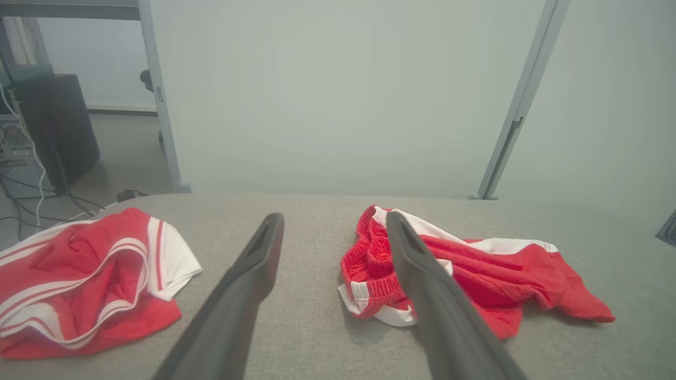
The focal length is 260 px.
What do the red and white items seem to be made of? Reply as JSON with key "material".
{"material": "fabric"}
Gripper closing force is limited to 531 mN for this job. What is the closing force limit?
531 mN
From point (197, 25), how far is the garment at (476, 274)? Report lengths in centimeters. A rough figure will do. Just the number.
76
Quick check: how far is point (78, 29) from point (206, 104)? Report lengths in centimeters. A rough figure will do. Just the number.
272
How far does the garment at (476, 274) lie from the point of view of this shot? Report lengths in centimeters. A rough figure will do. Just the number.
27
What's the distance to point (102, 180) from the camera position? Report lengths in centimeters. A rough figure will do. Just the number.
132
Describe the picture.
Two crumpled red and white cloth items lie on a grey surface in front of a pale partition, with two dark gripper fingers in the foreground.
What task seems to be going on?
The gripper seems to be handling crumpled clothes, perhaps to pick up or fold them.
